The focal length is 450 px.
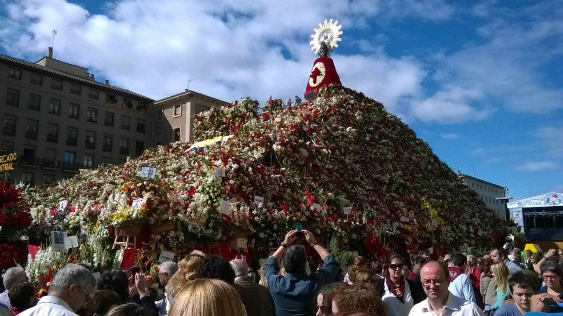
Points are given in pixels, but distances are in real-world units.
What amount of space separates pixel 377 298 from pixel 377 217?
1267cm

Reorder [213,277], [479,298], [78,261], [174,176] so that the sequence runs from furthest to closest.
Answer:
[174,176], [78,261], [479,298], [213,277]

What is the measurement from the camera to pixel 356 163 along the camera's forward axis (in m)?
18.1

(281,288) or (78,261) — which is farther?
(78,261)

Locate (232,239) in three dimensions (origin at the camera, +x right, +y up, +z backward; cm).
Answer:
(-112, -187, -1029)

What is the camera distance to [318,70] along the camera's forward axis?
2472 cm

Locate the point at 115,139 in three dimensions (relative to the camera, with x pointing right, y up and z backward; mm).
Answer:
(-17470, 1985, -46969)

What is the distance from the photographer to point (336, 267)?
4535 millimetres

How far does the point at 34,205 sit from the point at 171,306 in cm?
1357

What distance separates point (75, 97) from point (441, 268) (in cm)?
4630

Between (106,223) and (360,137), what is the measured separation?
514 inches

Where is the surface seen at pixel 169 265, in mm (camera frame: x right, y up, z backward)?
(-1326, -1282, -5324)

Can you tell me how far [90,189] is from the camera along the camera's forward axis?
13922 mm

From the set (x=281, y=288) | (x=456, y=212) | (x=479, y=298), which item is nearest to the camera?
(x=281, y=288)

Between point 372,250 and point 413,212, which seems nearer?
point 372,250

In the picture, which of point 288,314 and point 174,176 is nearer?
point 288,314

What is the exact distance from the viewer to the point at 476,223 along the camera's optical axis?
854 inches

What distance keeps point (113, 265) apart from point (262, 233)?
12.9 ft

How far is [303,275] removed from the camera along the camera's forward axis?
14.5 feet

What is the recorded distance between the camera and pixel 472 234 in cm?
2077

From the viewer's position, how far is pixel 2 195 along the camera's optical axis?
398 inches

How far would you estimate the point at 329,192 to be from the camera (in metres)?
14.7

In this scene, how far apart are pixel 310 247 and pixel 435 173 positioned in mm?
13608
